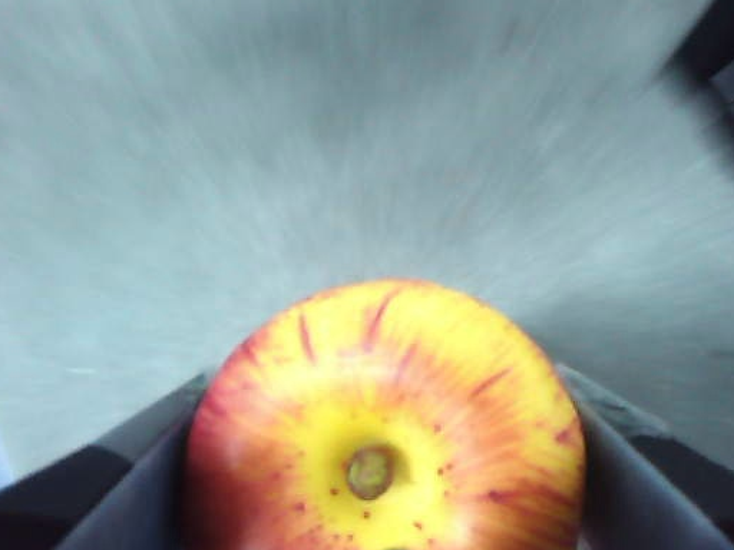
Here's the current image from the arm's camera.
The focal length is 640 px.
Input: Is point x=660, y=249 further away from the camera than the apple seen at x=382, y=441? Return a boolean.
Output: True
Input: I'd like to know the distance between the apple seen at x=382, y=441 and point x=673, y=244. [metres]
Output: 0.181 metres
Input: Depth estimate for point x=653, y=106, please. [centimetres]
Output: 24.3 centimetres
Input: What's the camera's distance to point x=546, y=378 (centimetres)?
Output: 9.9 centimetres
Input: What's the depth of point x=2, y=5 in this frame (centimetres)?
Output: 27.5 centimetres
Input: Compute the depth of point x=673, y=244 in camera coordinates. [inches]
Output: 9.2 inches
